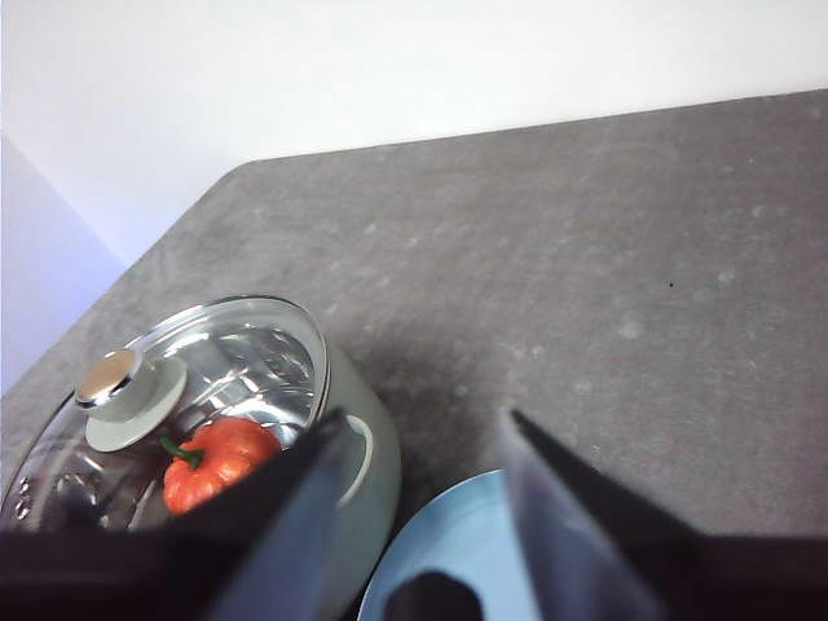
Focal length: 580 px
What's the hand-relative offset to the pumpkin, in centimetres?
Answer: 14.0 centimeters left / 16.5 centimeters down / 21.3 centimeters forward
